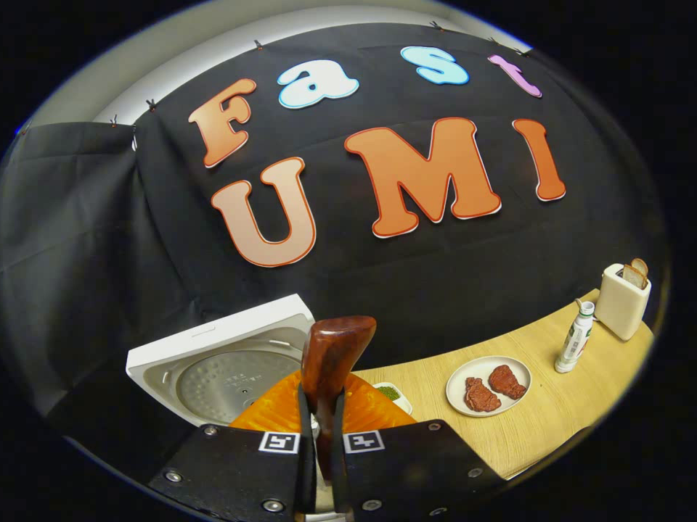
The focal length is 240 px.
### Estimate depth: the spot at pixel (x=306, y=323). A rough figure will do.
That's 206 millimeters.

### Range to the spot at pixel (x=451, y=376)? A rough figure will do.
The spot at pixel (x=451, y=376) sits about 448 millimeters away.

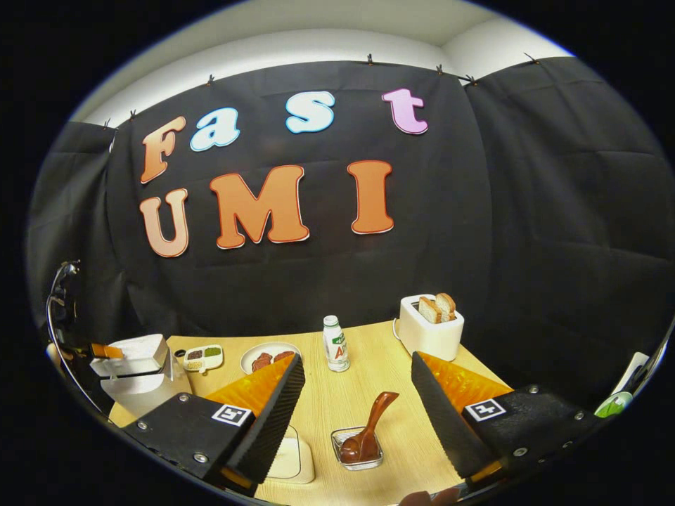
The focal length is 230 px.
### Estimate depth: the spot at pixel (x=425, y=98). A rough figure will do.
That's 703 millimeters.

### Range to the spot at pixel (x=290, y=224)? A rough figure will do.
The spot at pixel (x=290, y=224) sits about 792 millimeters away.

